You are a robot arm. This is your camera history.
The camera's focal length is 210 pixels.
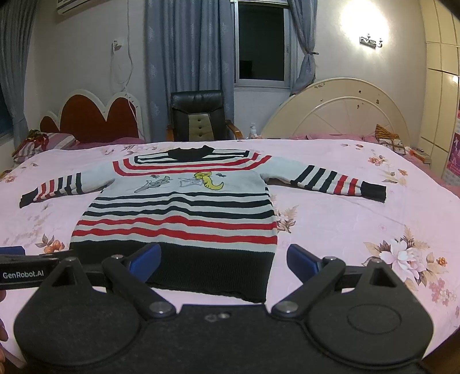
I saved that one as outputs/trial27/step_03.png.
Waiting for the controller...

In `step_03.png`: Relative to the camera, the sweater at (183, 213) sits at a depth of 16.8 inches.
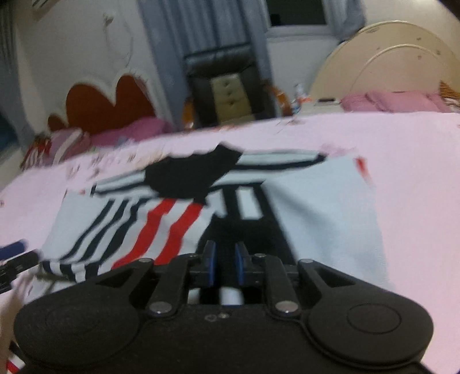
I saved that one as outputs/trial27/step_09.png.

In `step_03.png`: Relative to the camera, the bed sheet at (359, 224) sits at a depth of 15.4 inches.
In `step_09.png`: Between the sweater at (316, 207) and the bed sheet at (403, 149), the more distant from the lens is the bed sheet.
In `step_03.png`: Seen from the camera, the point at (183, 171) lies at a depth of 24.3 inches.
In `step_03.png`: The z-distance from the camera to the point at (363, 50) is 58.7 inches.
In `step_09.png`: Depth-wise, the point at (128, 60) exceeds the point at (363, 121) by 38.4 inches.
